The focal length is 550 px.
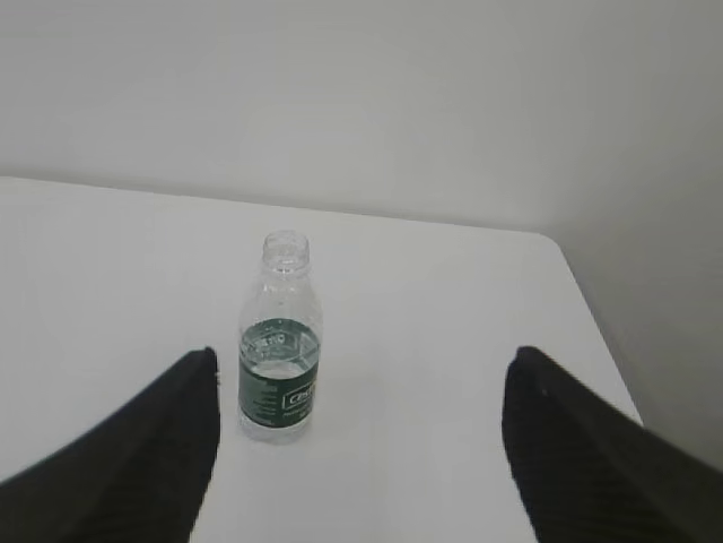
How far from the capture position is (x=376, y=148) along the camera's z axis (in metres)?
0.66

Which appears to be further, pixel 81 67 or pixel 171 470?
pixel 81 67

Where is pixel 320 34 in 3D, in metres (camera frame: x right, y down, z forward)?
(-0.046, -0.225, 0.579)

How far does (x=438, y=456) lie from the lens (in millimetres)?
437

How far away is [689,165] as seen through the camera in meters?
0.67

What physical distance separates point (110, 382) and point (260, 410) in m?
0.14

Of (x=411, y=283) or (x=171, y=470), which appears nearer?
(x=171, y=470)

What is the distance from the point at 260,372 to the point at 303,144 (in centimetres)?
35.0

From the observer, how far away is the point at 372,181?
692 millimetres

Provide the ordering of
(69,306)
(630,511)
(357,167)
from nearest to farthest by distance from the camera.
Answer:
1. (630,511)
2. (69,306)
3. (357,167)

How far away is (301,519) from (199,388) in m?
0.32

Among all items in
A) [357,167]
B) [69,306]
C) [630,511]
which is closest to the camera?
[630,511]

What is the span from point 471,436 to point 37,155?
58.6 centimetres

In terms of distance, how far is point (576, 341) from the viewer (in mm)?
565

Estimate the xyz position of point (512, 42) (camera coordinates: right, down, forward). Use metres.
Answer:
(0.155, -0.218, 0.584)

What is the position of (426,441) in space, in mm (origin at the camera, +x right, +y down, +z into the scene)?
(50, 153, 446)

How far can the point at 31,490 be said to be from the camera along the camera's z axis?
0.232 ft

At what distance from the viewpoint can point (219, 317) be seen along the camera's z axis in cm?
52.6

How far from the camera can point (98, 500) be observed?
69 mm

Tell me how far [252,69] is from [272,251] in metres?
0.33

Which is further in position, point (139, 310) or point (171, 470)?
point (139, 310)

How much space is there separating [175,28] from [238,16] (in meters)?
0.07

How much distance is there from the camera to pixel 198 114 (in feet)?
2.09
